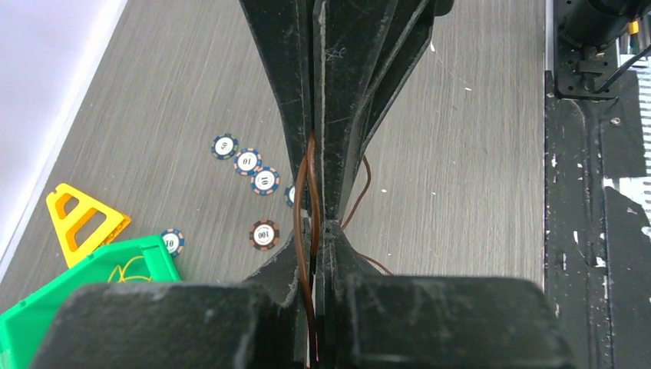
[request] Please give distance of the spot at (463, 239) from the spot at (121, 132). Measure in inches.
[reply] 20.6
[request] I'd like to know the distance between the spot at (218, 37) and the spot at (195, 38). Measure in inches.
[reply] 1.7
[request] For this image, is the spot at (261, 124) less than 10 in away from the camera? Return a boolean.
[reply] False
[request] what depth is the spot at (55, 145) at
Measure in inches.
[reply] 20.9
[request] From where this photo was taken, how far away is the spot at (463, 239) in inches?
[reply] 15.6
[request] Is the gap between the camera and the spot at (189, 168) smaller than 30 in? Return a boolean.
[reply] True
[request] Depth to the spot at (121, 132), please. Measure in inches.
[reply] 20.4
